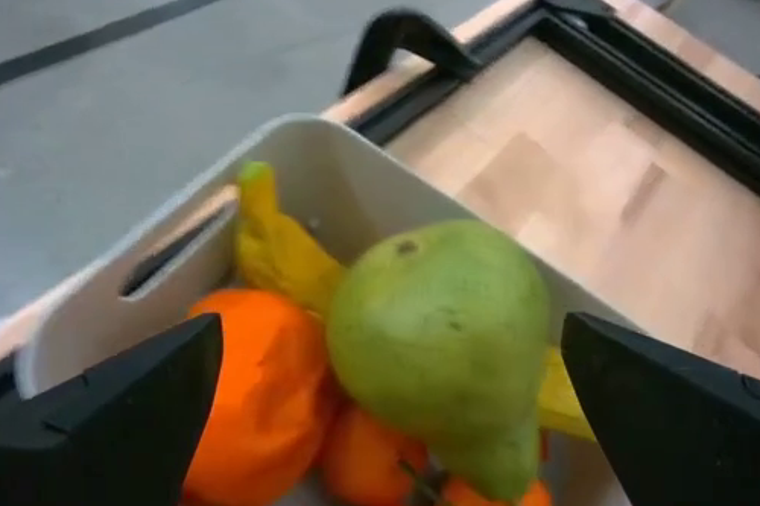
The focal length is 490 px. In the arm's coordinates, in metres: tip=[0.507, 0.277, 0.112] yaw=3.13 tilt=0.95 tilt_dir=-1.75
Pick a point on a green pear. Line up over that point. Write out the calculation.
Green pear: at (441, 345)
Spot straight below the gripper: (346, 395)
Offset right in the image ≈ 0.022 m
Offset up in the image ≈ 0.008 m
Image right, in the arm's axes = (cos(yaw), sin(yaw)) = (cos(3.13), sin(3.13)) = (-1.000, 0.012)
Image up, in the arm's axes = (-sin(yaw), cos(yaw)) = (-0.012, -1.000)
Move = offset right * image right + offset up * image up = 0.022 * (-1.000, 0.012) + 0.008 * (-0.012, -1.000) = (-0.022, -0.008) m
Goal = tip + move = (0.507, 0.277) + (-0.022, -0.008) = (0.485, 0.269) m
Distance to move = sqrt((-0.022)^2 + (-0.008)^2) = 0.023 m
Lined up before the move (within 0.02 m)? 0.023 >= 0.02, so no
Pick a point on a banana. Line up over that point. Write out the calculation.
Banana: at (275, 248)
Spot straight below the gripper: (346, 395)
Offset right in the image ≈ -0.026 m
Offset up in the image ≈ 0.060 m
Image right, in the arm's axes = (cos(yaw), sin(yaw)) = (cos(3.13), sin(3.13)) = (-1.000, 0.012)
Image up, in the arm's axes = (-sin(yaw), cos(yaw)) = (-0.012, -1.000)
Move = offset right * image right + offset up * image up = -0.026 * (-1.000, 0.012) + 0.060 * (-0.012, -1.000) = (0.025, -0.060) m
Goal = tip + move = (0.507, 0.277) + (0.025, -0.060) = (0.532, 0.217) m
Distance to move = sqrt(0.025^2 + (-0.060)^2) = 0.065 m
Lined up before the move (within 0.02 m)? 0.065 >= 0.02, so no
